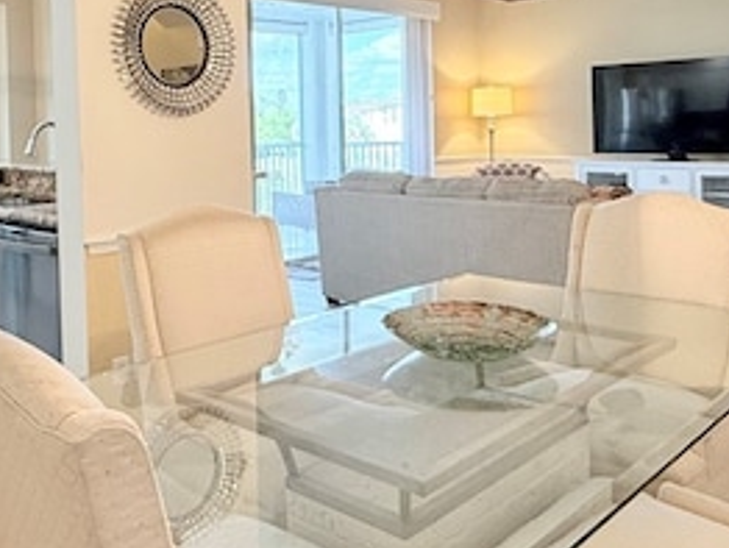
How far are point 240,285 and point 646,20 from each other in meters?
5.95

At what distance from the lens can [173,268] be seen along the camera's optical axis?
89.7 inches

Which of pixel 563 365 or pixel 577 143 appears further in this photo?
pixel 577 143

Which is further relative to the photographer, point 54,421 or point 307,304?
point 307,304

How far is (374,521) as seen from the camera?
143cm

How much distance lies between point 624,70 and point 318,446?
631cm

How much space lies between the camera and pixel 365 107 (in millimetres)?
7910

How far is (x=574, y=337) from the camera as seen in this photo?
2.32 meters

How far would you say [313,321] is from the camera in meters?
2.61

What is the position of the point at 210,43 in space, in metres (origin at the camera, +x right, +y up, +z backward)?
(-0.59, 0.89, -3.07)

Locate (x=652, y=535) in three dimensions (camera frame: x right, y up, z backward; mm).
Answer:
(519, -459, -1588)

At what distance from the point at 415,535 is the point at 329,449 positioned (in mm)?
334

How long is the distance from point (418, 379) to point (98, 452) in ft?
4.23

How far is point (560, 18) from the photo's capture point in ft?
24.8

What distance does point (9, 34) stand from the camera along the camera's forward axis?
628cm

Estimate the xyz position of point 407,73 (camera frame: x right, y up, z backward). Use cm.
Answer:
(40, 188, -752)

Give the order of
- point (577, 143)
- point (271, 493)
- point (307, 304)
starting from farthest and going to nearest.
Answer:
1. point (577, 143)
2. point (307, 304)
3. point (271, 493)

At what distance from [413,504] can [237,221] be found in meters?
1.21

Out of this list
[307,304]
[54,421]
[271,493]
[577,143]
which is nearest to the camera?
[54,421]

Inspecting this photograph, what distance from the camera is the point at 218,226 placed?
2396 millimetres

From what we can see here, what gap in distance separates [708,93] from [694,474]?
550 cm

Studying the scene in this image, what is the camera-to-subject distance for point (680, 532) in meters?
1.60

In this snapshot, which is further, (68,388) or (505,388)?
(505,388)
